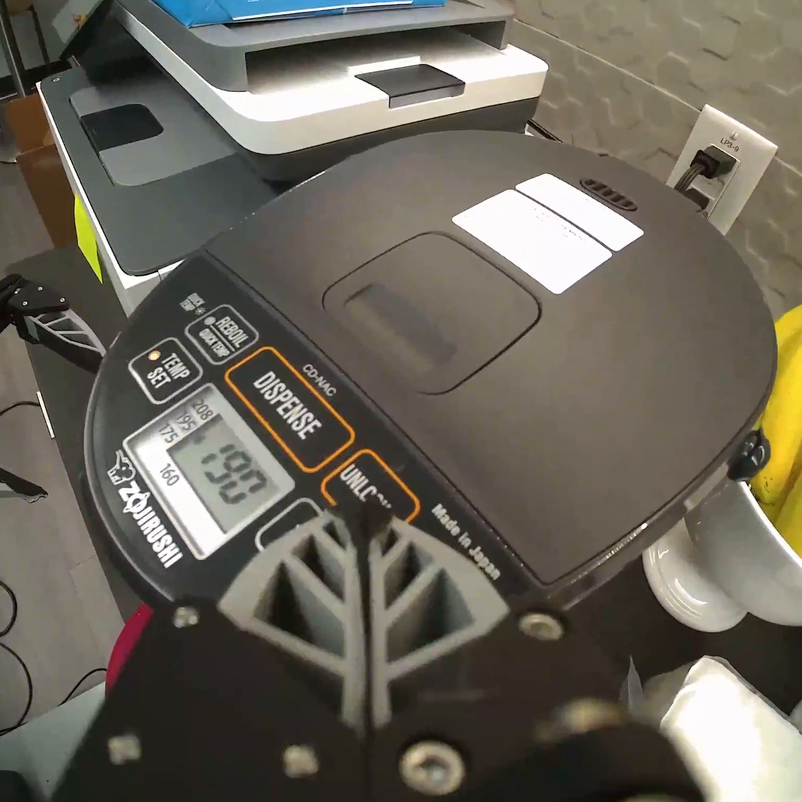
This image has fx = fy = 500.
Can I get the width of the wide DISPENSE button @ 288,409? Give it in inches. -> 0.7 inches.
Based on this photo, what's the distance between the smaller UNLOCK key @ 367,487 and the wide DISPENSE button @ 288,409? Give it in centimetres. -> 3.3 centimetres.
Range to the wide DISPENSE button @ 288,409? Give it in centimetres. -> 14.6 centimetres.
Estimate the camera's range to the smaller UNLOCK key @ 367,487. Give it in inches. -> 5.3 inches.
